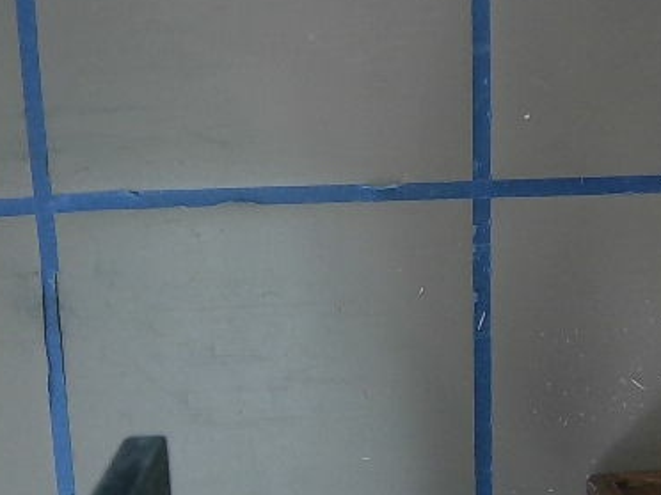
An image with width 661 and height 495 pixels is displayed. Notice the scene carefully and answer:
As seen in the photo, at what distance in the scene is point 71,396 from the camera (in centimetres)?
47.5

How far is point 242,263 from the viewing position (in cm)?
45.9

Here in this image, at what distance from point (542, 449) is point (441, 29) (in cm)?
23.9

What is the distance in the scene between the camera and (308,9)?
437 mm

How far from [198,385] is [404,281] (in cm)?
13.0

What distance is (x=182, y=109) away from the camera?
17.65 inches

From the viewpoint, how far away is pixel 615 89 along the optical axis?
0.435m

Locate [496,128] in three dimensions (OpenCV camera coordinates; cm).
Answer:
(8.9, -6.4, 44.1)

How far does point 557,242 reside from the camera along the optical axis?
44.8cm

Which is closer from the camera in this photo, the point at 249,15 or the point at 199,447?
the point at 249,15

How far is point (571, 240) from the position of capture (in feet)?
1.469

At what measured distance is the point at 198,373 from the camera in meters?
0.469

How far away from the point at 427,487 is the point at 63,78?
0.302 meters

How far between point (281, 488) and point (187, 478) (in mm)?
54

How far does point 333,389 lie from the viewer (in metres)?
0.466

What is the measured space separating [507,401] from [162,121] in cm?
24.4

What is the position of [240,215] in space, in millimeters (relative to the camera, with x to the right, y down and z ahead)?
(-49, -17, 455)

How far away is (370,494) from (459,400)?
0.075 metres

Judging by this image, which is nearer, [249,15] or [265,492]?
[249,15]

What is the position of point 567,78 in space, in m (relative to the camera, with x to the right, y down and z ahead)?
(0.126, -0.090, 0.436)

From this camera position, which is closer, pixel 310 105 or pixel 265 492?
pixel 310 105
